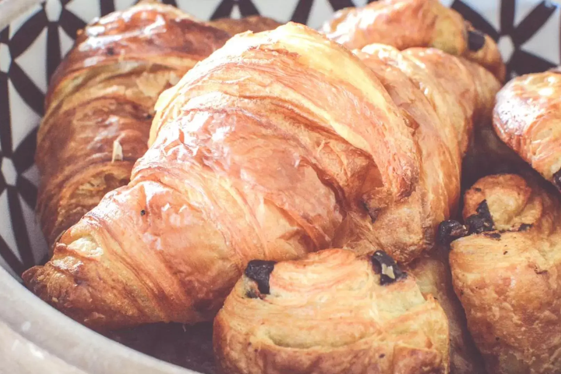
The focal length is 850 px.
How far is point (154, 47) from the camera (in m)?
0.33
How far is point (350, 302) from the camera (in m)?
0.23
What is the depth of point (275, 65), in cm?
25.9
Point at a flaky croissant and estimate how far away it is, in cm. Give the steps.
Position in the image: (234, 180)
Endpoints: (59, 308), (376, 79)
Span in pixels = sqrt((376 - 59)^2 + (308 - 79)^2) = 391 px
Real span ≈ 11.7 cm
Depth = focal length * real span / span in pixels = 850 * 11.7 / 391 = 25.4 cm
